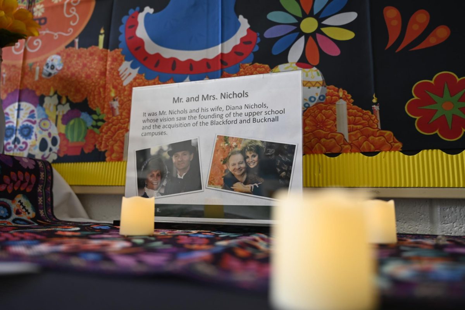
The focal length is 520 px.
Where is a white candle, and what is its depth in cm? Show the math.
Location: (381, 221)
Opposite edges: (377, 200), (385, 242)
Apparent size = √((385 - 377)² + (242 - 200)²) = 43 px
Real size ≈ 5.2 cm
Depth = focal length × real size / apparent size = 520 × 5.2 / 43 = 62.9 cm
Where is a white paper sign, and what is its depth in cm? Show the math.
Location: (217, 140)
Opposite edges: (128, 153), (301, 128)
Apparent size = √((301 - 128)² + (153 - 128)²) = 175 px
Real size ≈ 29.5 cm
Depth = focal length × real size / apparent size = 520 × 29.5 / 175 = 87.7 cm
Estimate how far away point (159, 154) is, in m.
0.913
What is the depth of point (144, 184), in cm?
90.6
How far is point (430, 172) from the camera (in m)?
0.870
